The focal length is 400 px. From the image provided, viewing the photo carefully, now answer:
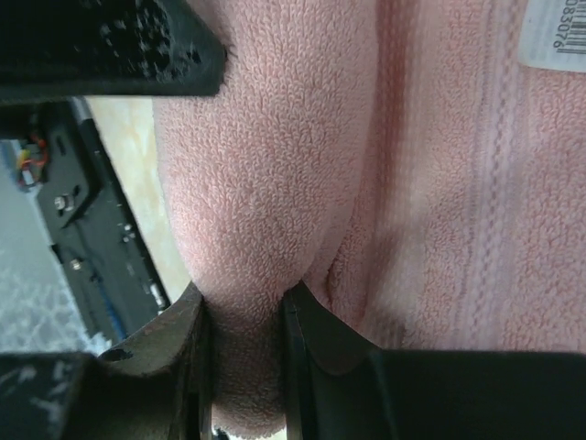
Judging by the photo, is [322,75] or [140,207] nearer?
[322,75]

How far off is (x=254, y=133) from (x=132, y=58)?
0.101 feet

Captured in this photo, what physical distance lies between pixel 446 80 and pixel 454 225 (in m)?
0.041

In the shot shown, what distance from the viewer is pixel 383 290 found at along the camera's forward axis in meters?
0.136

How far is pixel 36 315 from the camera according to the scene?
1.224 ft

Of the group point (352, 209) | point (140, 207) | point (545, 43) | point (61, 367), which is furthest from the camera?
point (140, 207)

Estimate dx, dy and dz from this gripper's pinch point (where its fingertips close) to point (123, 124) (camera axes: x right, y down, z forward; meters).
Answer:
(-0.091, -0.081, 0.089)

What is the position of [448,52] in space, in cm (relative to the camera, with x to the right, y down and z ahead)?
(4.3, -4.6, 11.2)

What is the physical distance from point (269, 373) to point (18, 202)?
35.0cm

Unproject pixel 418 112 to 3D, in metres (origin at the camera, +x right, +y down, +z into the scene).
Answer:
(0.037, -0.032, 0.121)

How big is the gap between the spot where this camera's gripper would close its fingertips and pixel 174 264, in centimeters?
10.1

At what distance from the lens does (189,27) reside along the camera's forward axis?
0.081 meters

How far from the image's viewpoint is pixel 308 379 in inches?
2.89

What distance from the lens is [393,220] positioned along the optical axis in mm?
132

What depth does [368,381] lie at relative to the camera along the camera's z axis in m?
0.042

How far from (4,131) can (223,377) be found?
0.265 m

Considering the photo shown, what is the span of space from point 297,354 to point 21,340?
0.457 meters

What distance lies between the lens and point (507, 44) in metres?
0.104

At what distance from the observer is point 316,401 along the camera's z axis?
0.211 ft

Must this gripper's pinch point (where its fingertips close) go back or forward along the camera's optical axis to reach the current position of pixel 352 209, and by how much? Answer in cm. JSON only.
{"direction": "back", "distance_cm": 2.1}

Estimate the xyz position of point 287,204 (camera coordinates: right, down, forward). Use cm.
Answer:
(-0.2, -0.4, 10.0)

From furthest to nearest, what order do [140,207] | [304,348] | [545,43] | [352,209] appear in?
1. [140,207]
2. [352,209]
3. [545,43]
4. [304,348]

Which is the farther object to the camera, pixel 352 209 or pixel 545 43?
pixel 352 209

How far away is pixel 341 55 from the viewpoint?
9.3 cm

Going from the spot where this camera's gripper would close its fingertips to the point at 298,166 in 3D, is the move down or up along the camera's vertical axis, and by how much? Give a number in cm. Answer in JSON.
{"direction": "up", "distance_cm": 3.5}

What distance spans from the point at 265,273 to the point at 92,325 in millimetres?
254

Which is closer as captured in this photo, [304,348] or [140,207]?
[304,348]
